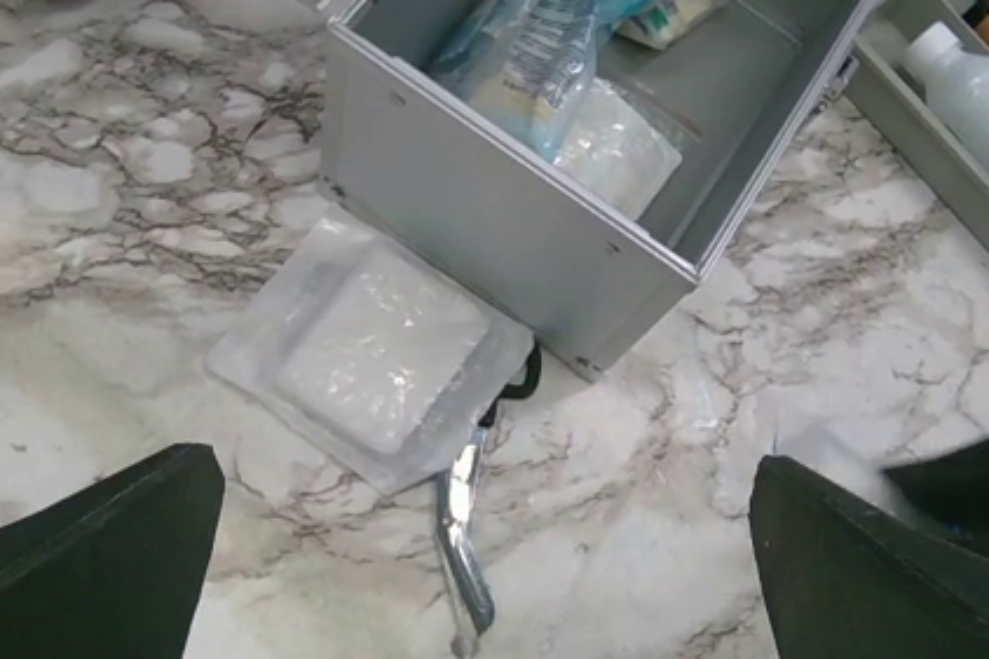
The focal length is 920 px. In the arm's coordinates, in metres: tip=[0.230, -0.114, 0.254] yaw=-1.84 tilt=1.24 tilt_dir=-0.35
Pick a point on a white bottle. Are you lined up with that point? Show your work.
White bottle: pixel (985, 104)
Where the gripper would land if lowered straight down: (365, 613)
Offset right in the picture ≈ 0.309 m
Offset up in the picture ≈ 0.261 m
Picture right, in the arm's axes = (cos(yaw), sin(yaw)) = (cos(-1.84), sin(-1.84)) = (-0.266, -0.964)
Picture up, in the arm's axes = (-sin(yaw), cos(yaw)) = (0.964, -0.266)
Move = offset right * picture right + offset up * picture up = 0.309 * (-0.266, -0.964) + 0.261 * (0.964, -0.266) = (0.169, -0.367) m
Target = tip + move = (0.230, -0.114) + (0.169, -0.367) = (0.399, -0.481) m
Length of the move = sqrt(0.169^2 + (-0.367)^2) = 0.404 m
Lined up (within 0.02 m)? 0.404 >= 0.02, so no
